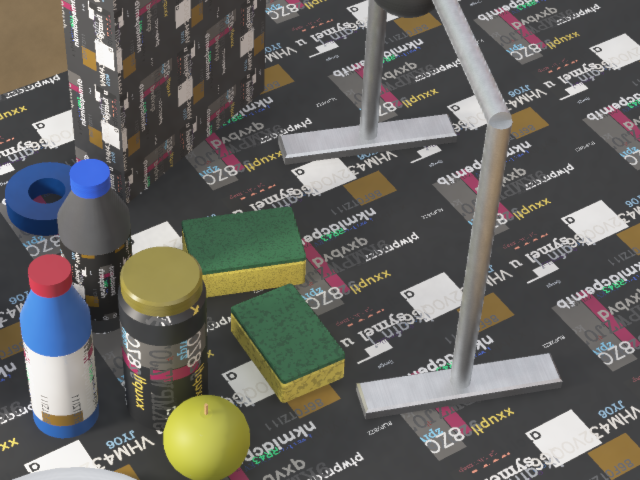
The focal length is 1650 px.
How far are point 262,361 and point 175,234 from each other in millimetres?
174

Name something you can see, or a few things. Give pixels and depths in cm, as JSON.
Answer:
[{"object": "bottle", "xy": [58, 350], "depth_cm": 118.3}]

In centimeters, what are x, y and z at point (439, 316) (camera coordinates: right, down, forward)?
(9.8, 6.3, 135.7)

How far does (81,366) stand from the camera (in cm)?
120.7

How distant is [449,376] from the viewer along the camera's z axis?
1297mm

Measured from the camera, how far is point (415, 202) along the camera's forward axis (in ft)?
4.76

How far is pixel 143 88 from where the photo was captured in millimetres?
1369

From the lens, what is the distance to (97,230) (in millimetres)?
1253

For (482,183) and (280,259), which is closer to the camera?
(482,183)

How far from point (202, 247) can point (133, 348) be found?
17.6 cm

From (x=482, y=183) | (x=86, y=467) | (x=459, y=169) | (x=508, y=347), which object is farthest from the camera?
(x=459, y=169)

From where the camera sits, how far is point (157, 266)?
3.881 feet

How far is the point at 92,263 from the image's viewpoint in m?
1.27

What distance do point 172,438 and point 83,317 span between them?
0.362 ft

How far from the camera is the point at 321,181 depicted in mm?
1464

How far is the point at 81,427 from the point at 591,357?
0.41 metres

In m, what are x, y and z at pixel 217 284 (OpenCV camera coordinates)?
(-0.084, 0.036, 1.351)
